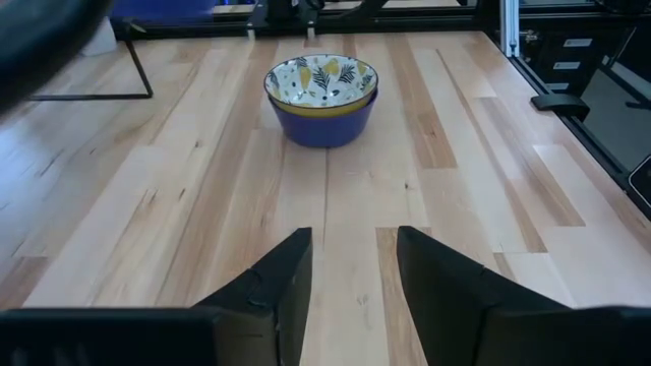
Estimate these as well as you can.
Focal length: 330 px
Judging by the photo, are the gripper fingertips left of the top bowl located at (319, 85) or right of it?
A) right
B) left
A) right
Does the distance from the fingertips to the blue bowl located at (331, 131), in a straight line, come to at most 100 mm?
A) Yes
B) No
B) No
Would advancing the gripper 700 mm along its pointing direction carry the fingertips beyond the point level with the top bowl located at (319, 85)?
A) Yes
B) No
A) Yes
